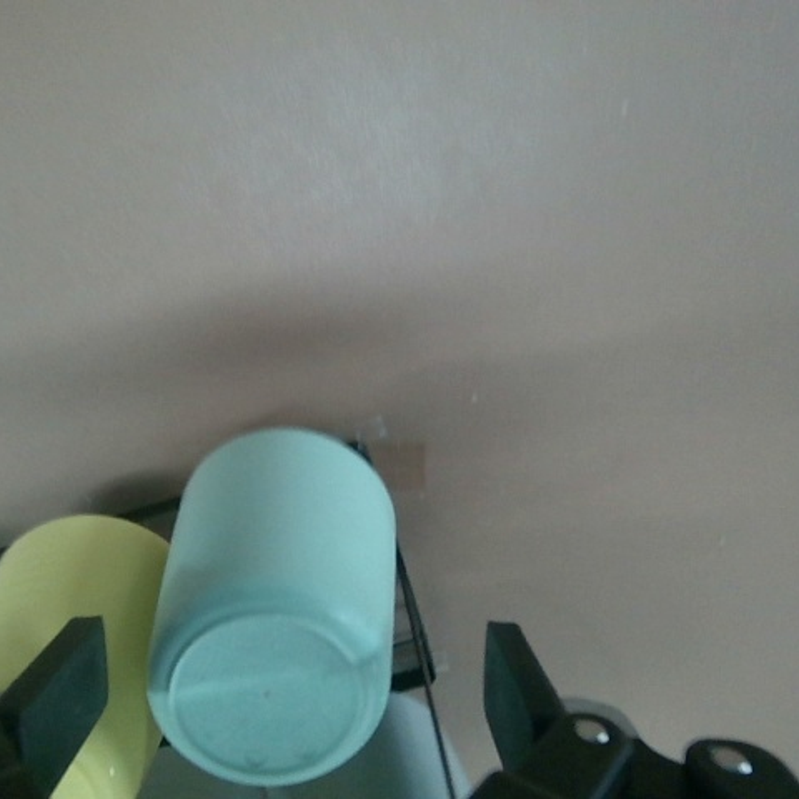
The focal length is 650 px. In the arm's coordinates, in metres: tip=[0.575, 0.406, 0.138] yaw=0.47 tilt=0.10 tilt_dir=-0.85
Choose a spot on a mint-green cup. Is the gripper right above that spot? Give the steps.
Mint-green cup: at (277, 623)
Going straight down, the gripper lands at: (301, 636)
Error right in the picture ≈ -0.005 m
Error up in the picture ≈ 0.009 m
Picture right, in the arm's axes = (cos(yaw), sin(yaw)) = (cos(0.47), sin(0.47)) = (0.892, 0.453)
Picture up, in the arm's axes = (-sin(yaw), cos(yaw)) = (-0.453, 0.892)
Move = error right * picture right + error up * picture up = -0.005 * (0.892, 0.453) + 0.009 * (-0.453, 0.892) = (-0.009, 0.006) m
Goal = tip + move = (0.575, 0.406) + (-0.009, 0.006) = (0.566, 0.412) m
Distance to move = sqrt((-0.009)^2 + 0.006^2) = 0.011 m
Lined up (within 0.02 m)? 0.011 < 0.02, so yes
